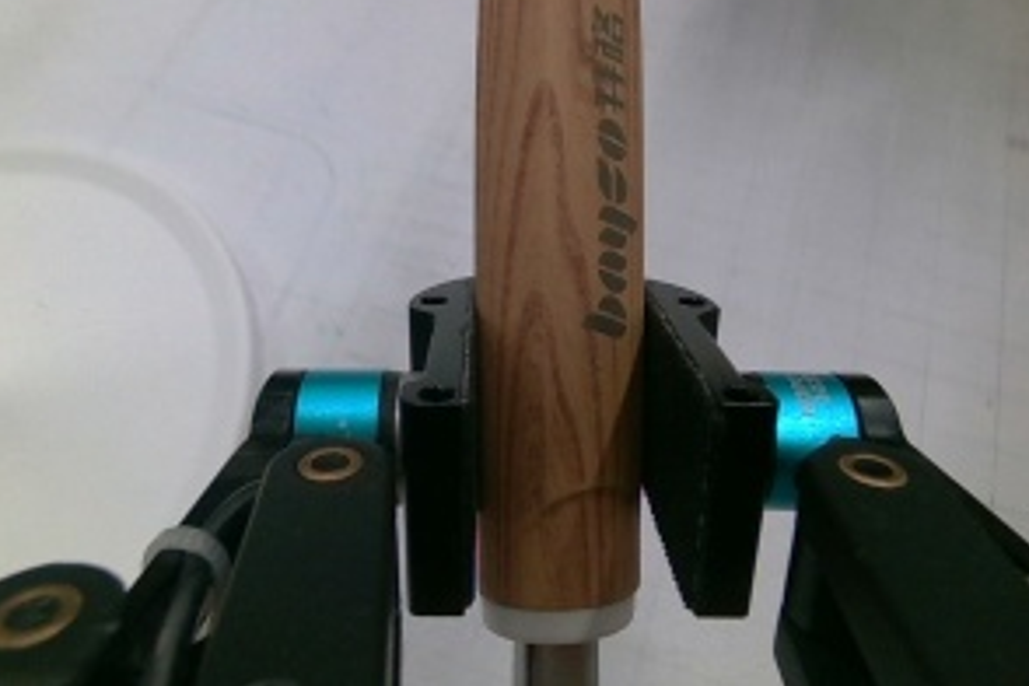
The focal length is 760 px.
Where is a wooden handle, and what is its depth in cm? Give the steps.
Location: (558, 281)
Opposite edges: (477, 250), (642, 250)
Span in the image = 642 - 477 = 165 px
True span: about 2.0 cm
Distance = focal length * true span / span in the image = 760 * 2.0 / 165 = 9.2 cm
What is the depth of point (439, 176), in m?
0.30
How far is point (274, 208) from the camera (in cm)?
29.7
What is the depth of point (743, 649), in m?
0.22
